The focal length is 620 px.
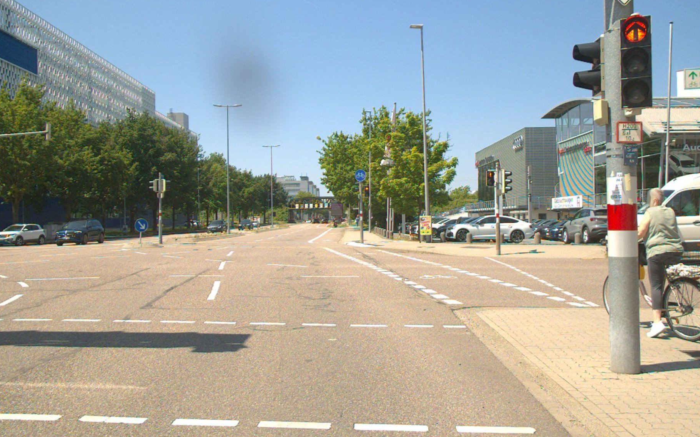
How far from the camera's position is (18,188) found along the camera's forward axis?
182ft

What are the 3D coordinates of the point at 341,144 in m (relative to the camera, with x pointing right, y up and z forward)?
(-0.92, 7.54, 66.37)

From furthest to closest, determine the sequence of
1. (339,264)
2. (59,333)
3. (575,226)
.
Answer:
(575,226), (339,264), (59,333)

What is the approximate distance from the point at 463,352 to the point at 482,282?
6.59 m

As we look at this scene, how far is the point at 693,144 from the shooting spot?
4134 centimetres

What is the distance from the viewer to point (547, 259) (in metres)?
20.2

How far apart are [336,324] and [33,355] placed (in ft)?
12.1

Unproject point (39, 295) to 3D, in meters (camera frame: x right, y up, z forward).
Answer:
(-5.66, -1.35, 11.45)

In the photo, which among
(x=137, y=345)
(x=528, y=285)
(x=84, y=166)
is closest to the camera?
(x=137, y=345)

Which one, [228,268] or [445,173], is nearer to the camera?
[228,268]

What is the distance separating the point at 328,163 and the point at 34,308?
69386 millimetres

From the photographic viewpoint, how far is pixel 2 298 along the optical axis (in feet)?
36.4

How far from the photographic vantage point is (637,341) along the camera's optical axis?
7221 millimetres

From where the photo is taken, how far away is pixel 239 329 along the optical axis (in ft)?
26.5

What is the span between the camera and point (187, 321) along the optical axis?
8553 mm

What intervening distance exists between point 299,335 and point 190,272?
875 centimetres

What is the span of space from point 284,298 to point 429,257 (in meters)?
11.4

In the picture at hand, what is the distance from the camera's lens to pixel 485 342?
7.48 meters

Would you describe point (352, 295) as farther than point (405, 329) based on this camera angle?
Yes

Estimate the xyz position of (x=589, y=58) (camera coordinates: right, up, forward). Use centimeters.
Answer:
(250, 159, 645)

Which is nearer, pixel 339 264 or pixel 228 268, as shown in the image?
pixel 228 268

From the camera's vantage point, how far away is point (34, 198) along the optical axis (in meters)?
62.5

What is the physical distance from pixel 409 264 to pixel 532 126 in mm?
61859
